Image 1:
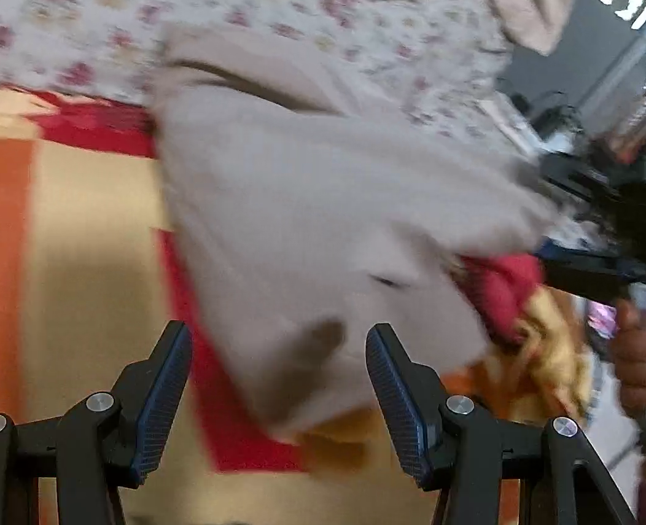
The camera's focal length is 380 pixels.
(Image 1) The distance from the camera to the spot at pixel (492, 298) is 390 millimeters.
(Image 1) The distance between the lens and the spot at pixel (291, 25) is 374 millimeters.
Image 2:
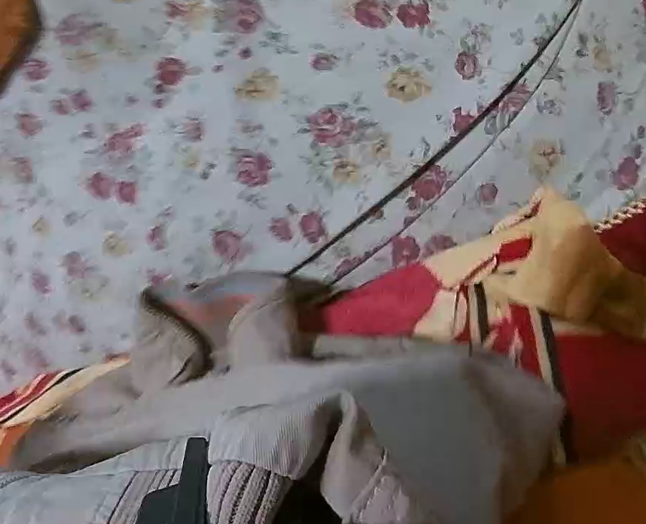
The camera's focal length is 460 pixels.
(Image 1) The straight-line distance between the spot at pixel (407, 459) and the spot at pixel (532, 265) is 396 millimeters.
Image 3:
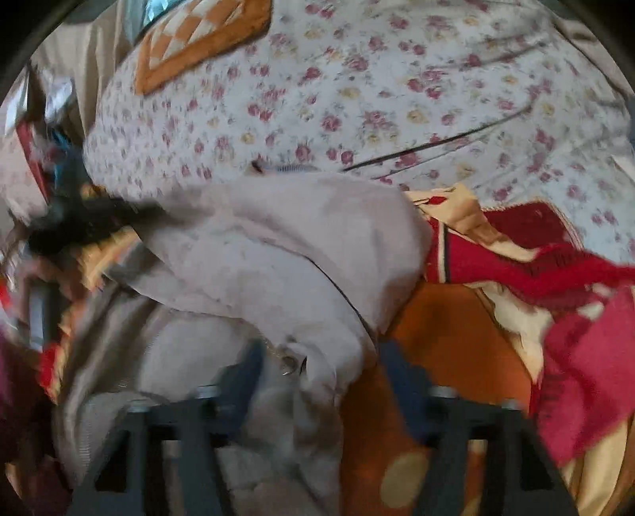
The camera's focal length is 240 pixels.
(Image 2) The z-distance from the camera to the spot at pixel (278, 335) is 270 millimeters.
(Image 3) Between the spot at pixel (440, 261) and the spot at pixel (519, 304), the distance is 90 millimeters.
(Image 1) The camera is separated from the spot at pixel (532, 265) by 398 millimeters.
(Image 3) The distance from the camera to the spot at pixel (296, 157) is 327 millimeters.
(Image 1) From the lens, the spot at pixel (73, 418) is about 63 millimeters away.
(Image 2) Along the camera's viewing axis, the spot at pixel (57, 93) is 330 millimeters out.
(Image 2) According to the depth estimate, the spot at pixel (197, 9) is 295 millimeters from the camera.
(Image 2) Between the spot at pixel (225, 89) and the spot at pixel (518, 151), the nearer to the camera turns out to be the spot at pixel (518, 151).
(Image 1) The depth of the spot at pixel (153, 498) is 135 millimeters.
